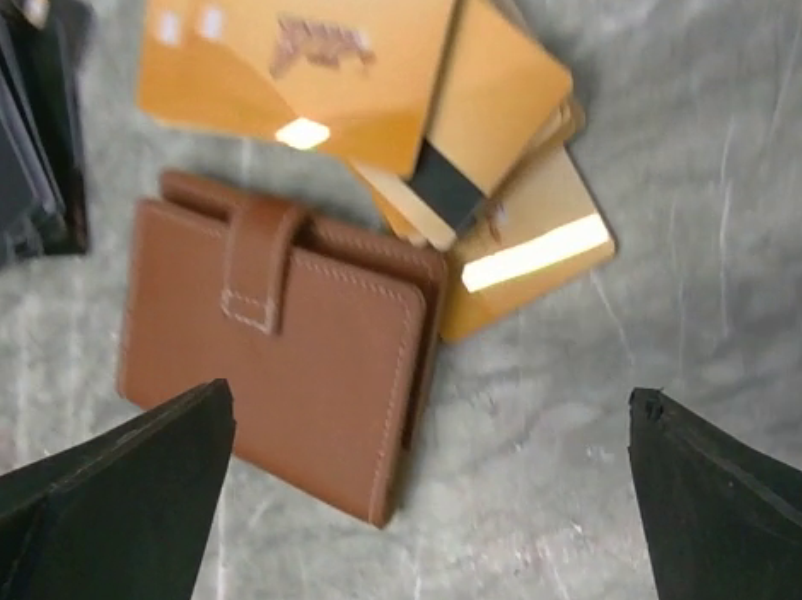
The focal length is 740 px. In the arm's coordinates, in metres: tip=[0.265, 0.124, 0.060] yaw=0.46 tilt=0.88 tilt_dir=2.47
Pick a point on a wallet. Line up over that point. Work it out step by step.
Wallet: pixel (287, 302)
Going straight down, the gripper lands at: (525, 360)
Error right in the picture ≈ -0.063 m
Error up in the picture ≈ 0.015 m
Picture right, in the arm's axes = (cos(yaw), sin(yaw)) = (cos(0.46), sin(0.46)) = (0.896, 0.444)
Picture up, in the arm's axes = (-sin(yaw), cos(yaw)) = (-0.444, 0.896)
Move = error right × picture right + error up × picture up = -0.063 × (0.896, 0.444) + 0.015 × (-0.444, 0.896) = (-0.063, -0.015) m
New position = tip + move = (0.265, 0.124) + (-0.063, -0.015) = (0.202, 0.109) m
Length of the move = √((-0.063)² + (-0.015)²) = 0.065 m
Lined up before moving (within 0.02 m)? 0.065 ≥ 0.02, so no
